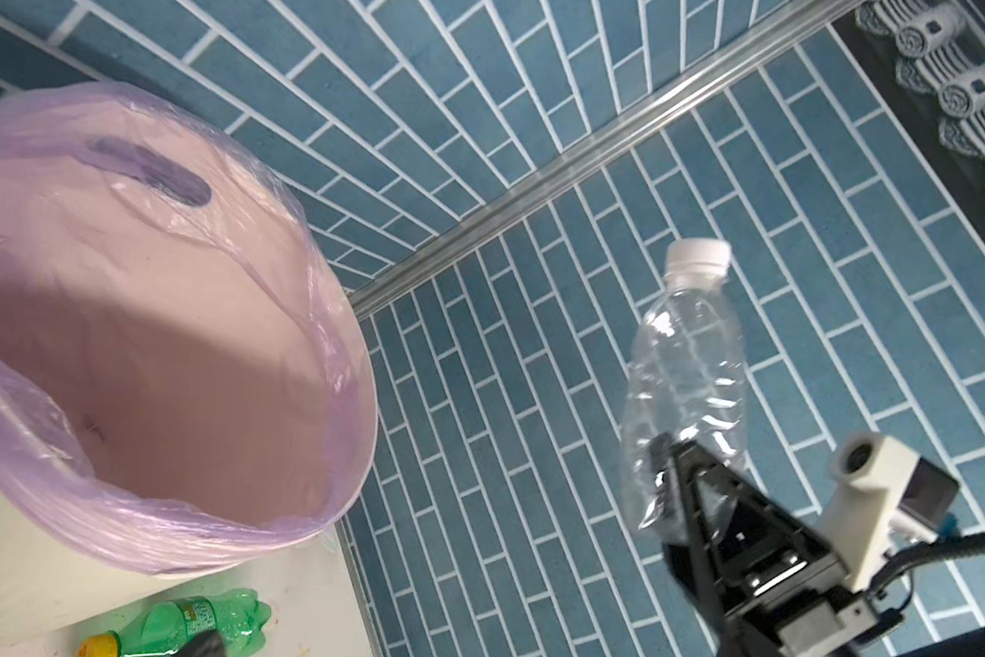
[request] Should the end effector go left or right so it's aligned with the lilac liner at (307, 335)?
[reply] left
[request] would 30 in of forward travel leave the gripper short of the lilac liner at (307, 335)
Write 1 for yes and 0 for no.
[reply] 0
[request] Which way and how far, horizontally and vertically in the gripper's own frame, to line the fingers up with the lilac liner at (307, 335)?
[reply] left 4.8 in, then down 2.9 in
